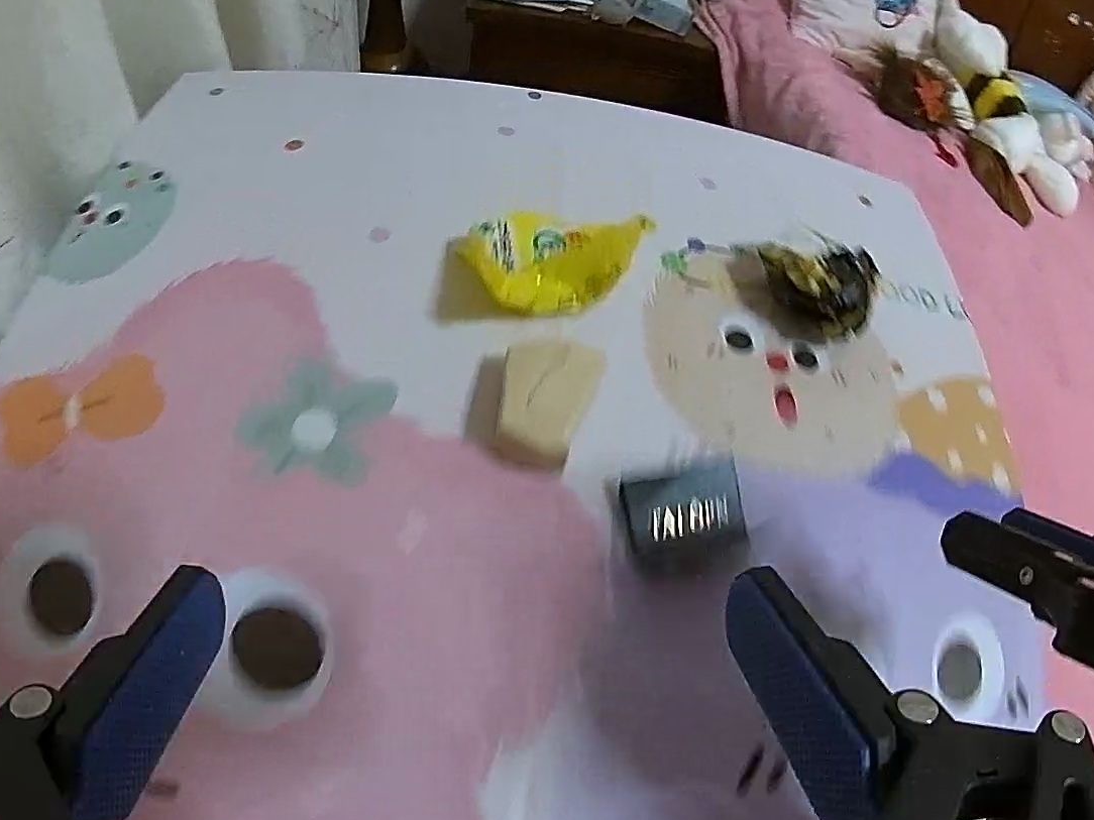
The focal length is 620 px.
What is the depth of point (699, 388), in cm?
31.1
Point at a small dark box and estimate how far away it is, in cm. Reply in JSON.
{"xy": [683, 515], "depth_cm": 26.7}
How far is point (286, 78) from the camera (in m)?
0.445
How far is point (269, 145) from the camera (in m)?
0.397
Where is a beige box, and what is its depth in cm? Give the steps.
Position in the image: (537, 404)
Edges: (501, 394), (587, 407)
Apparent size = √((587 - 501)² + (407 - 394)²) = 87 px
Physical size ≈ 3.9 cm
Depth = focal length × physical size / apparent size = 620 × 3.9 / 87 = 27.8 cm
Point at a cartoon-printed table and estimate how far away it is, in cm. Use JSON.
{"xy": [370, 727], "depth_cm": 22.3}
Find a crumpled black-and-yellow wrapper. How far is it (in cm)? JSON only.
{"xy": [819, 283], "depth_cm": 30.1}
